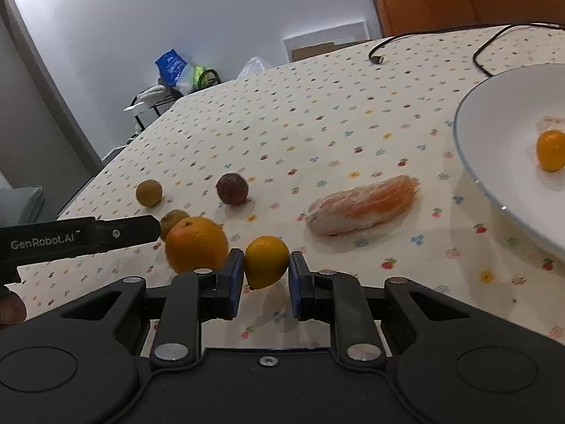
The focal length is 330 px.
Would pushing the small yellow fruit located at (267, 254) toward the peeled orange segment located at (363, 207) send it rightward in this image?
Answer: yes
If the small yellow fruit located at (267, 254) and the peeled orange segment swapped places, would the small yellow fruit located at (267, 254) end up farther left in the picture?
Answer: no
